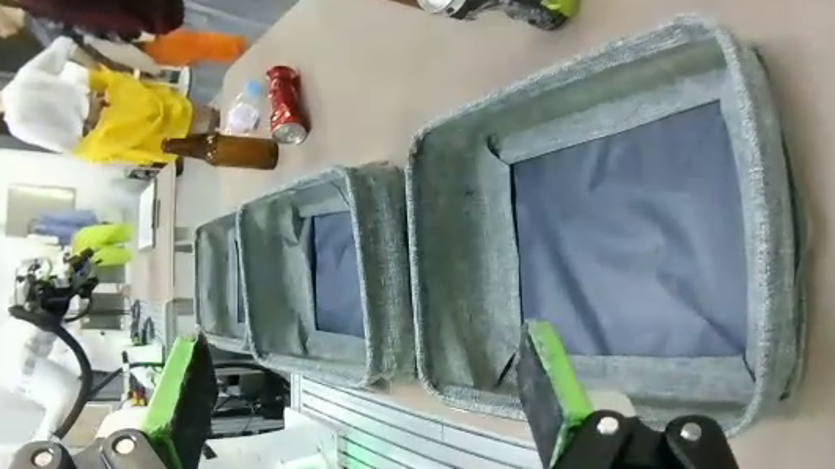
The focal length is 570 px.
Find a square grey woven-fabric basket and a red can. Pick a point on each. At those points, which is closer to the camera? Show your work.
Square grey woven-fabric basket: pixel (360, 195), depth ≈ 53.5 cm
Red can: pixel (288, 123), depth ≈ 83.9 cm
Compare the depths: 53.5 < 83.9
Answer: square grey woven-fabric basket
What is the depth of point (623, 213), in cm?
37.1
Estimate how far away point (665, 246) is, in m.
0.34
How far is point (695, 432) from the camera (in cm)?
9.3
